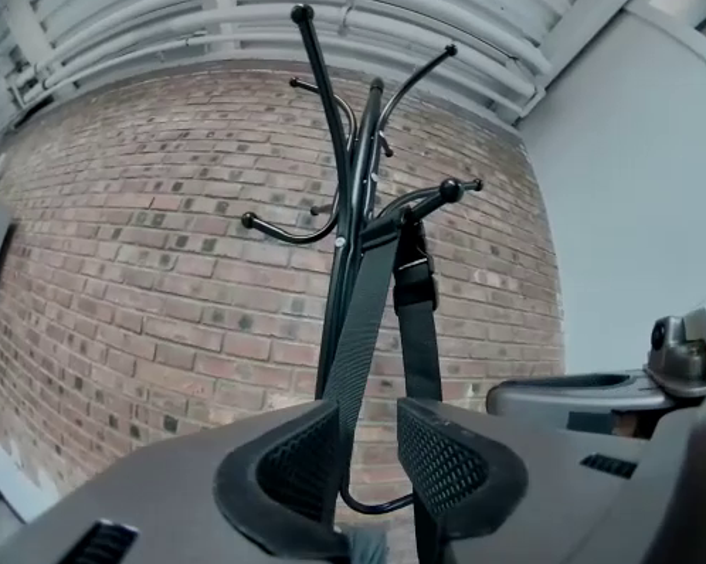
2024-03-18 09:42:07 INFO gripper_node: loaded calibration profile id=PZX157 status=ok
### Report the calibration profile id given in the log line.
PZX157

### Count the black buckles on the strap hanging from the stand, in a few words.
One buckle

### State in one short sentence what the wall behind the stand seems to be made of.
It seems to be made of brick.

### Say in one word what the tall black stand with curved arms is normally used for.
Hanging

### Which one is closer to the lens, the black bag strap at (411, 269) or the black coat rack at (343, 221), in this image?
the black bag strap

